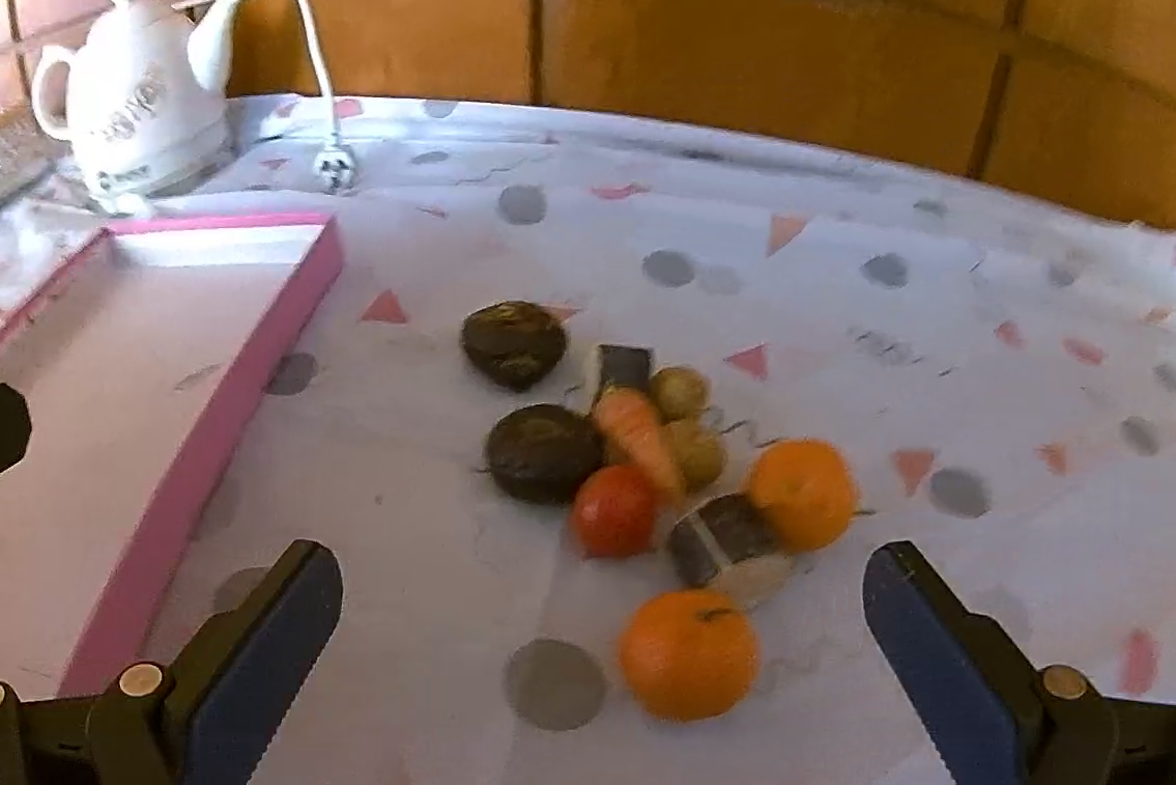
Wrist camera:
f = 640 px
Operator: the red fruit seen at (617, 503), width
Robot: ~1.1in.
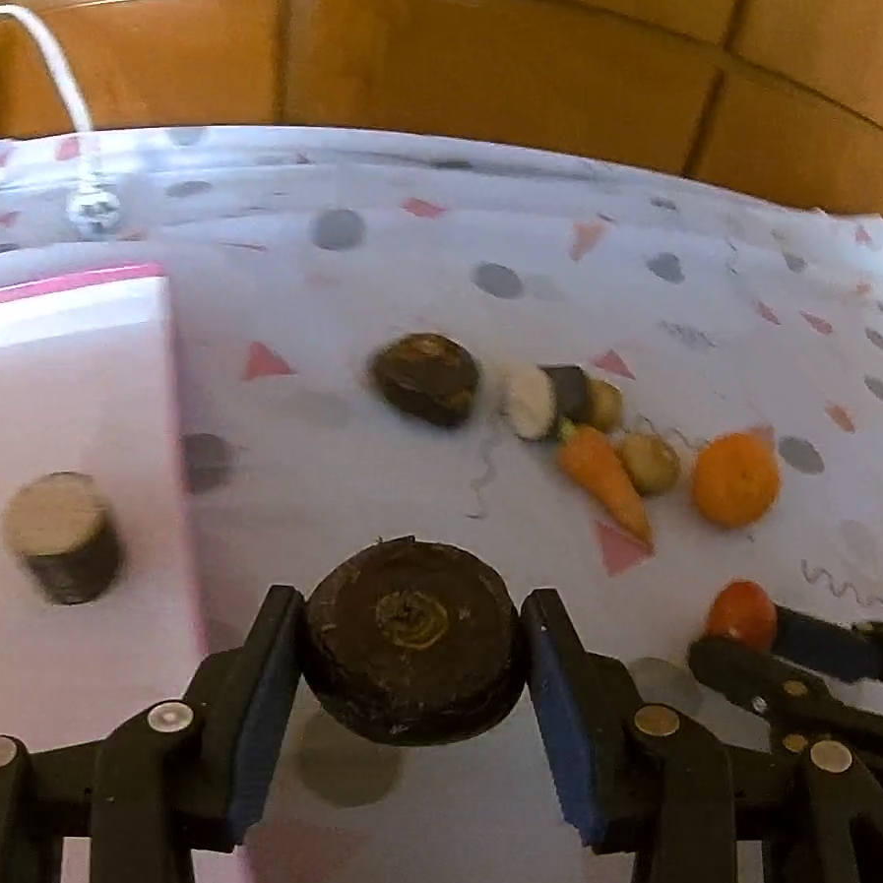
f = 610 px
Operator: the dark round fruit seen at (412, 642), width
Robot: ~1.6in.
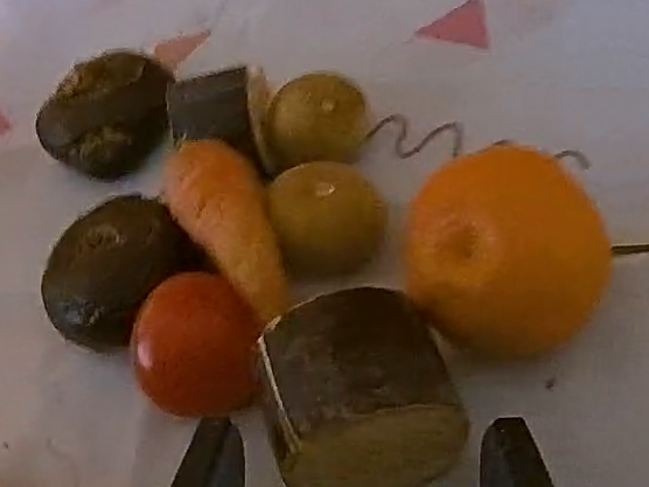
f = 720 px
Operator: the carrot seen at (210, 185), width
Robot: ~0.7in.
